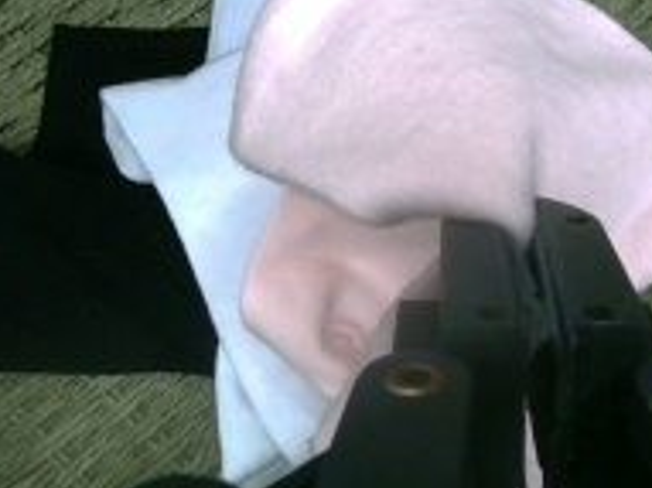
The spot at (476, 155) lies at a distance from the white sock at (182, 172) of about 15.9 cm.
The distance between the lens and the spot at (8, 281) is 26.2 cm.
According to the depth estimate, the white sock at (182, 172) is 25.6 cm from the camera.
